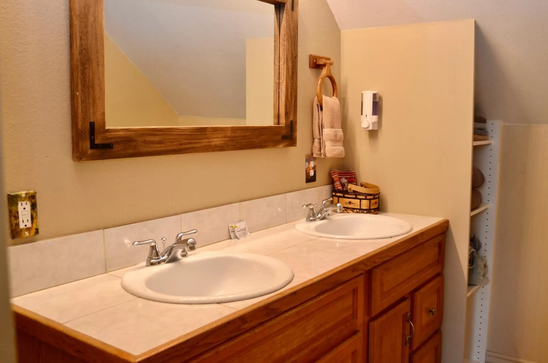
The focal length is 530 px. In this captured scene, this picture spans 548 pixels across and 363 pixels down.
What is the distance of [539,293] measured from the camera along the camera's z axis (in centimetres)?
260

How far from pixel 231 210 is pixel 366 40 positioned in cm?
110

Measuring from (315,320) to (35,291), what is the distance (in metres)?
0.76

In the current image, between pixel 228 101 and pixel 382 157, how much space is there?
0.89 metres

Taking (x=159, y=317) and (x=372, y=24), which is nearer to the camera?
(x=159, y=317)

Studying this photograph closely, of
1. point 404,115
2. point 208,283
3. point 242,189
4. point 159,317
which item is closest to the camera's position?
point 159,317

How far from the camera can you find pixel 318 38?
7.82 feet

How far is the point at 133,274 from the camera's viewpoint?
1.47 metres

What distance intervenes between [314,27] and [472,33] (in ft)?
2.18

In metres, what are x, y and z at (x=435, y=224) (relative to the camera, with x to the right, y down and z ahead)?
(0.67, 0.18, 2.21)

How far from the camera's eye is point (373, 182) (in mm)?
2539

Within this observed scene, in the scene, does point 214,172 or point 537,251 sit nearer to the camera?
point 214,172

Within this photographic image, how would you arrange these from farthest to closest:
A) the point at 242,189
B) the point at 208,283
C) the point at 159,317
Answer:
the point at 242,189 → the point at 208,283 → the point at 159,317

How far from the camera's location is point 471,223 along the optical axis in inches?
108

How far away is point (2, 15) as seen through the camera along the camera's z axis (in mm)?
1285

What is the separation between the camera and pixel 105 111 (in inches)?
59.3

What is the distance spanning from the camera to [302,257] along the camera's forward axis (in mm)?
1721

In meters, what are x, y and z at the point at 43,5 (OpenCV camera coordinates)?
(-0.59, -0.45, 1.36)

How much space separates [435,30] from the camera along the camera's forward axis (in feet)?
7.52

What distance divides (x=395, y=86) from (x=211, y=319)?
1.60 metres

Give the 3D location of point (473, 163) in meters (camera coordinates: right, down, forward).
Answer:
(1.01, -0.09, 2.69)

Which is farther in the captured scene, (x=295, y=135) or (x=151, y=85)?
(x=295, y=135)

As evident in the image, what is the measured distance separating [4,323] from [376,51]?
224cm
